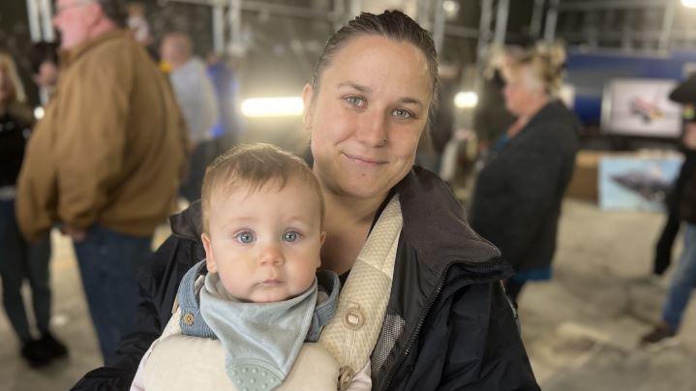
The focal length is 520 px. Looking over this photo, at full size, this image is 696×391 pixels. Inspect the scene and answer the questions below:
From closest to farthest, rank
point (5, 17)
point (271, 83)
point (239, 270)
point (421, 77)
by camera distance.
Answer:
point (239, 270)
point (421, 77)
point (5, 17)
point (271, 83)

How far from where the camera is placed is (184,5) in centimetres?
534

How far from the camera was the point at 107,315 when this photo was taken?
95.3 inches

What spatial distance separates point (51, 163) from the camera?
2.17 metres

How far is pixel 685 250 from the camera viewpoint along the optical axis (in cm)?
333

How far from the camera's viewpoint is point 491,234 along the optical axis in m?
2.58

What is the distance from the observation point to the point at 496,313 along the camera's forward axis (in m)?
1.08

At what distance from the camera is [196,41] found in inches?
222

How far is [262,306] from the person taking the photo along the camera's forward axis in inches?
37.5

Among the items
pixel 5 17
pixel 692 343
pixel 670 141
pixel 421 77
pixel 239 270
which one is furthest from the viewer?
pixel 670 141

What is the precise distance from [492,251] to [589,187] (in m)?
7.27

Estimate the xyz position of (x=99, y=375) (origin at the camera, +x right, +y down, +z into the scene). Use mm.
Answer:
(-565, 408, 1171)

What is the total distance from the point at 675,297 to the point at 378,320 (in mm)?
3208

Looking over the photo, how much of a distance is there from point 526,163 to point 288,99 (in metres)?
4.00

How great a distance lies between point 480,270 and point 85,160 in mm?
1762

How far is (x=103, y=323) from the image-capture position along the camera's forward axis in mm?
2445

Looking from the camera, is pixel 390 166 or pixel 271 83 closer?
pixel 390 166

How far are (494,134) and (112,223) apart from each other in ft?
14.8

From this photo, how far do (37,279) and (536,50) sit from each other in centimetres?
316

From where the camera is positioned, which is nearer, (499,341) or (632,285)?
(499,341)

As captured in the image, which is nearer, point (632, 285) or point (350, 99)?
point (350, 99)

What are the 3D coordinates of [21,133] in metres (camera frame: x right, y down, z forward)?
(-1.78, -0.34, 2.81)

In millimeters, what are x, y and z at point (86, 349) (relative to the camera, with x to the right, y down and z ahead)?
(-1612, 952, 3178)
